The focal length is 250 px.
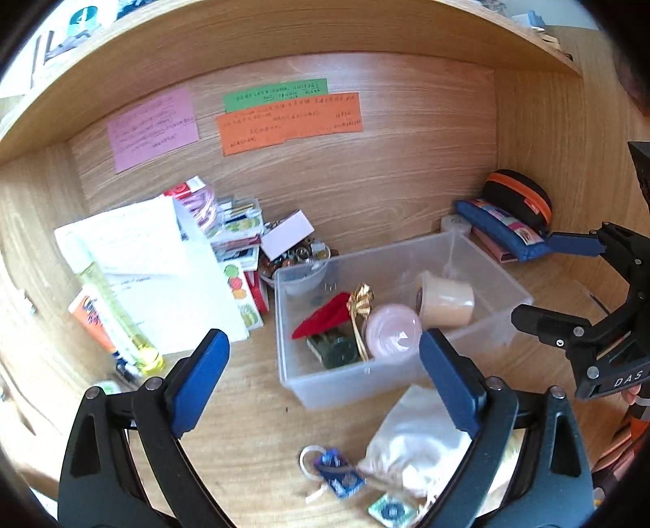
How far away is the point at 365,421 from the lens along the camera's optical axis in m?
0.20

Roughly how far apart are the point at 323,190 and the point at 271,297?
182 millimetres

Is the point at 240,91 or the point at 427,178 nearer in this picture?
the point at 240,91

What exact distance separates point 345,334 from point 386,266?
0.417 feet

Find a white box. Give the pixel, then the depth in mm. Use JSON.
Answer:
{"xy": [287, 235], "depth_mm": 321}

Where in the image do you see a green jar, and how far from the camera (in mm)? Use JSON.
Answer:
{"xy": [337, 351], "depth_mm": 227}

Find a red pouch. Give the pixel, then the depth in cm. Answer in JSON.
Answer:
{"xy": [325, 319], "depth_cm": 24.8}

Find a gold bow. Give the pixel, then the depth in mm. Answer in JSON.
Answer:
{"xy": [360, 302], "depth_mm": 252}

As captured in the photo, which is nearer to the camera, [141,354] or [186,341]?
[141,354]

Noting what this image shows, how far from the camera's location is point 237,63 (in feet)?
0.75

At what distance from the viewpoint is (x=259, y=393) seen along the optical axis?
24.0 cm

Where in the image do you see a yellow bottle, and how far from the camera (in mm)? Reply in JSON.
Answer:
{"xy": [118, 312], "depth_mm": 218}

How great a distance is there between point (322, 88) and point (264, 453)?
1.454ft

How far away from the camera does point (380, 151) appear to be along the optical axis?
365 millimetres

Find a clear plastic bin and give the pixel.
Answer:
(406,367)

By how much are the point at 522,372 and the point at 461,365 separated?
0.744 ft

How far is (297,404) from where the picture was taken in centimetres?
22.6

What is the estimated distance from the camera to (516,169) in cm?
36.8

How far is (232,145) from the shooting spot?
0.999 feet

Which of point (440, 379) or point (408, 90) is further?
point (408, 90)

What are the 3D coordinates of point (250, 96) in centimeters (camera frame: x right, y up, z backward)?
(-10.2, 22.6, -27.4)

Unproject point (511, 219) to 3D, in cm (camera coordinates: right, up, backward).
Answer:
(32.4, 7.7, -34.4)

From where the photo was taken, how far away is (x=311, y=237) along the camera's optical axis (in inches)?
14.69
